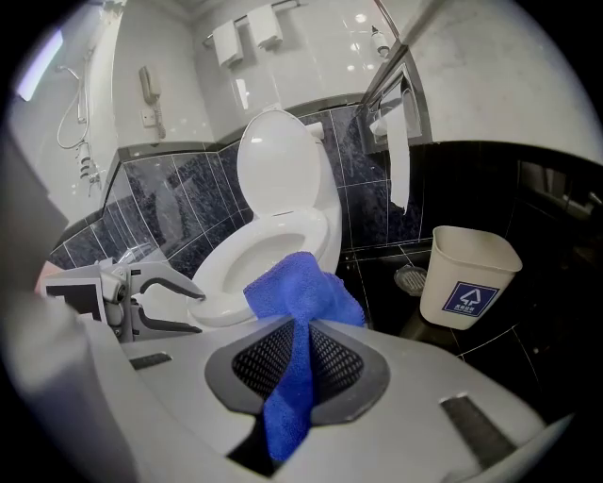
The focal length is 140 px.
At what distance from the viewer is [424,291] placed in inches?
16.81

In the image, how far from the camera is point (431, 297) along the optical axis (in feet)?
1.21

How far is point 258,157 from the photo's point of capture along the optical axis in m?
0.52

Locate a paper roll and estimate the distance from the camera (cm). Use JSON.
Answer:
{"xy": [398, 161], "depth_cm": 28.5}

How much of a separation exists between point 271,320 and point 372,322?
0.56m

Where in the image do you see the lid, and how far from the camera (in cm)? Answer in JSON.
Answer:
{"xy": [278, 165], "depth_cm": 51.6}

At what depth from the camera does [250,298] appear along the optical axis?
4.80 inches

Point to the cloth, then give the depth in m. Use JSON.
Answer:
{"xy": [297, 288], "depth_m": 0.111}

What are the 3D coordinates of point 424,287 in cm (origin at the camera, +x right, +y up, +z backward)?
(46.5, -16.1, -43.6)

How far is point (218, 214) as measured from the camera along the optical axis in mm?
726

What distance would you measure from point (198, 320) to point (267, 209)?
47.9 cm

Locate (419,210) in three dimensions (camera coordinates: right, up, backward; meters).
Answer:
(0.703, 0.206, -0.706)

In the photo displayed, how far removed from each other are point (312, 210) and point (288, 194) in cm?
12.9

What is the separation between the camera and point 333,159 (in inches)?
26.24

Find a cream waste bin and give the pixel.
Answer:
(468, 278)

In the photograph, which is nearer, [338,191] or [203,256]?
[203,256]

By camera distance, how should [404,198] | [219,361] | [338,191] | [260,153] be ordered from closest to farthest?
[219,361] → [404,198] → [260,153] → [338,191]

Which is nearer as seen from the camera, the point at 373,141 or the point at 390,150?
the point at 390,150

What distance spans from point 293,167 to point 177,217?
529 mm

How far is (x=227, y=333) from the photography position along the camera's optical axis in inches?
2.73

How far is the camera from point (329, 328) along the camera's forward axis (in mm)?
91
